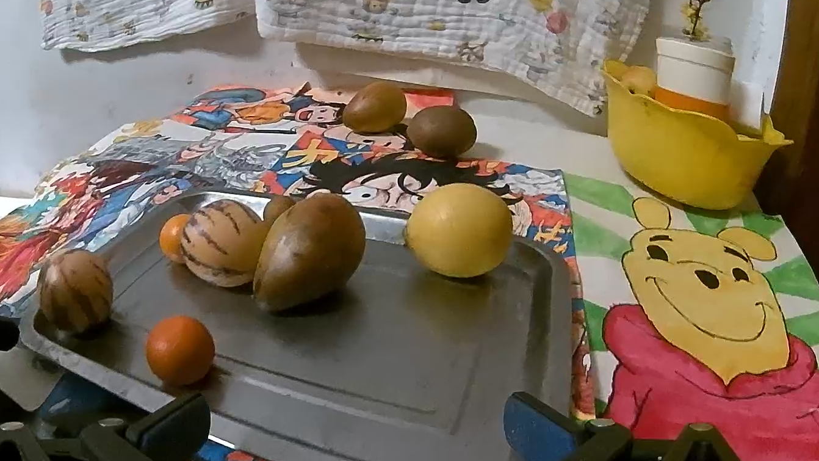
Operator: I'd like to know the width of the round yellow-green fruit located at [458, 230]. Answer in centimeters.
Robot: about 6.0 centimeters
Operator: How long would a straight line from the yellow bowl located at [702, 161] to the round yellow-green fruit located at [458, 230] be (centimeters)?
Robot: about 25.3 centimeters
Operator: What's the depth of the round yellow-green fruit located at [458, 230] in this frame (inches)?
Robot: about 9.6 inches
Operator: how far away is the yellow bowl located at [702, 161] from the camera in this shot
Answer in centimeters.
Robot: about 29.4 centimeters
